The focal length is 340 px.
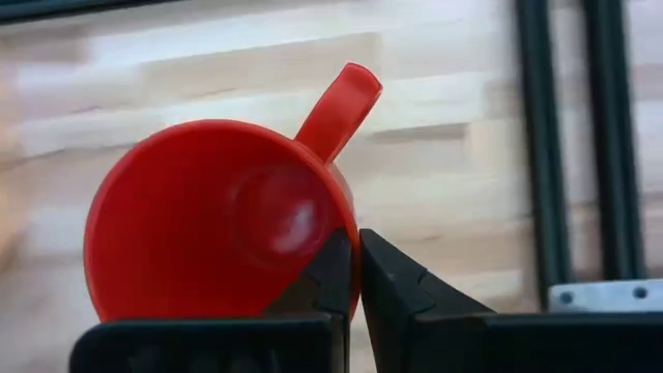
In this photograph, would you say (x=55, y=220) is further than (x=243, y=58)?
Yes

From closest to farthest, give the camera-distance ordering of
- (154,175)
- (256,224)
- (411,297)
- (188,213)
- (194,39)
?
1. (411,297)
2. (154,175)
3. (188,213)
4. (256,224)
5. (194,39)

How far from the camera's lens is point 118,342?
0.113 feet

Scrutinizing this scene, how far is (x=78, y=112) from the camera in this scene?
1.110 ft

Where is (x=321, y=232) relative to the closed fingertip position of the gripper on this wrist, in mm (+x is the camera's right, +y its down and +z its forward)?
(-15, 4, 49)

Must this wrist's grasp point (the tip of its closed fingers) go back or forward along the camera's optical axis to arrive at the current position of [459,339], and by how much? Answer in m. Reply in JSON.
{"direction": "back", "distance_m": 0.065}

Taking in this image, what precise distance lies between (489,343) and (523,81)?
31.4 centimetres

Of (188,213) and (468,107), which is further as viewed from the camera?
(468,107)

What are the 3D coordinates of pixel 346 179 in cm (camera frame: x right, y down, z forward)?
(1.5, -0.5, 31.1)

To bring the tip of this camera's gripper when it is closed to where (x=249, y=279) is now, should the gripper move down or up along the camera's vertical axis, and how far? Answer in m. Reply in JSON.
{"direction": "down", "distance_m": 0.024}

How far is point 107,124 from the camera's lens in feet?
1.101

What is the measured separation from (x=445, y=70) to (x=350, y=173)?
12.4cm

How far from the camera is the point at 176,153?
11.6 cm

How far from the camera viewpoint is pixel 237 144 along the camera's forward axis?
4.97 inches

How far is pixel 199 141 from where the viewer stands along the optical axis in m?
0.115

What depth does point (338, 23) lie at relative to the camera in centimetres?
30.8

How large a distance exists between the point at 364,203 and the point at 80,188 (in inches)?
11.33

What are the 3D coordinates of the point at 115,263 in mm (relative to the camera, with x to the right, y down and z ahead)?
(-71, 26, 111)

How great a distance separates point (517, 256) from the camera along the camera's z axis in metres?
0.295

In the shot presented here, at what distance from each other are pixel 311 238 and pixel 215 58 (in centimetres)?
24.1

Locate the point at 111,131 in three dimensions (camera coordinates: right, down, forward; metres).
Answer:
(-0.219, -0.054, 0.335)

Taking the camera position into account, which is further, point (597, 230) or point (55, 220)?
point (55, 220)

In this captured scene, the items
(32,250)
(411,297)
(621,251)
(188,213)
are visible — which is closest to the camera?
(411,297)

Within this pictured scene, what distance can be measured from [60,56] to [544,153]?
46.9 centimetres

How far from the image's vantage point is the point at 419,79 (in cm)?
30.1

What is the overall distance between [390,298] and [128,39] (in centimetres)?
37.4

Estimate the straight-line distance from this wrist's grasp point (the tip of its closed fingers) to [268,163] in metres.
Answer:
0.065
